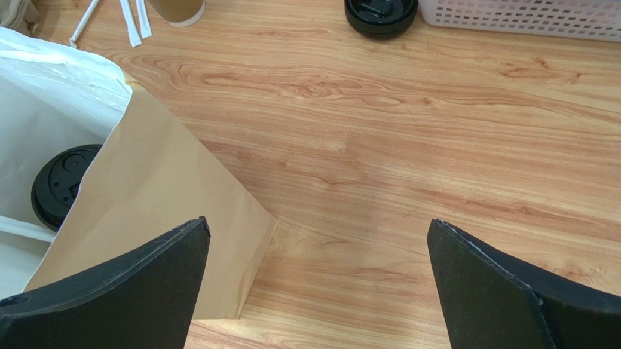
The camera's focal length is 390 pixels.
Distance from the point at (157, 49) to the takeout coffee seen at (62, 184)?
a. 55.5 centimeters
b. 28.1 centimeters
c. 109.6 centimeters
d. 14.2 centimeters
b.
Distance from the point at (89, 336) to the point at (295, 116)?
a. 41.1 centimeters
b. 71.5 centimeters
a.
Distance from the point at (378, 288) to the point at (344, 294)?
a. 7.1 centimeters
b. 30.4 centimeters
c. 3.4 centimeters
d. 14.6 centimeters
c.
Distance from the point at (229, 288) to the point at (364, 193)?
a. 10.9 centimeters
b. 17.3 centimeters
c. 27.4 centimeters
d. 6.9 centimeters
b.
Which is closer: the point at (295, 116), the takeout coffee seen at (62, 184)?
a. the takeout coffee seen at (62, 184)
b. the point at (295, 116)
a.
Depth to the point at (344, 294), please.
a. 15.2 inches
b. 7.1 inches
a.
